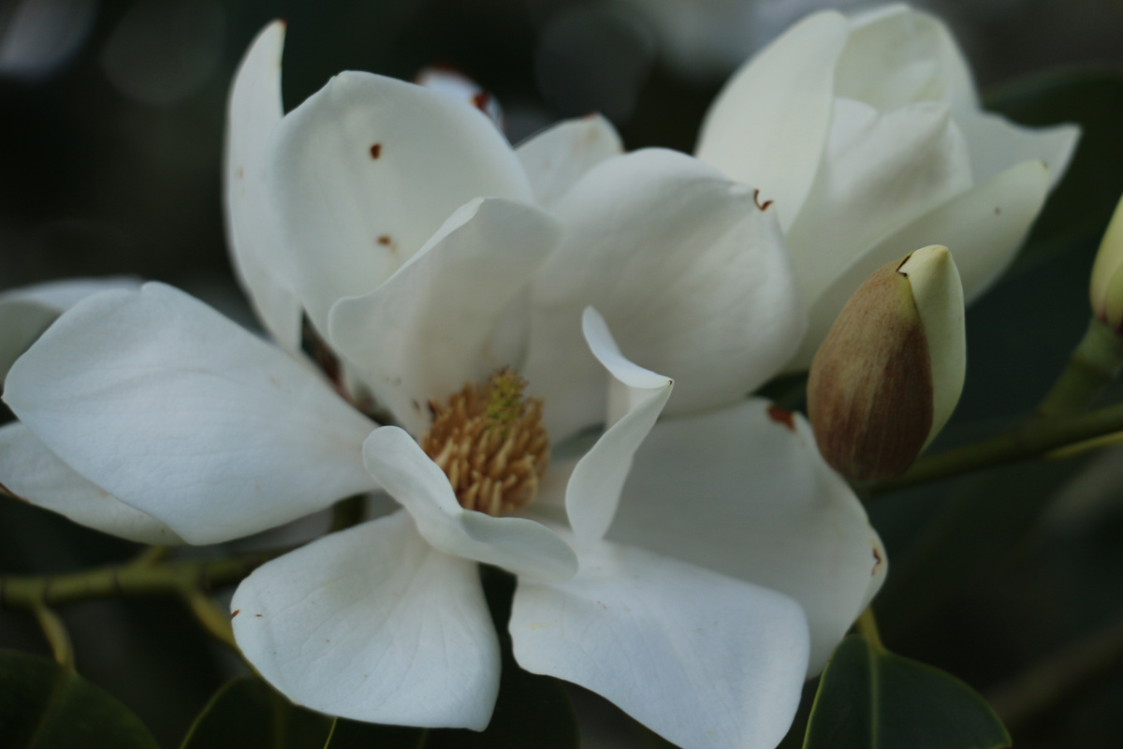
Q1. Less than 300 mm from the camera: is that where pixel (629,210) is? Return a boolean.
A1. true

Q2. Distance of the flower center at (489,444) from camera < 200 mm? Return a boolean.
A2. true

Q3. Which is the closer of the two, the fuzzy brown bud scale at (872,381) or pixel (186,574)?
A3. the fuzzy brown bud scale at (872,381)

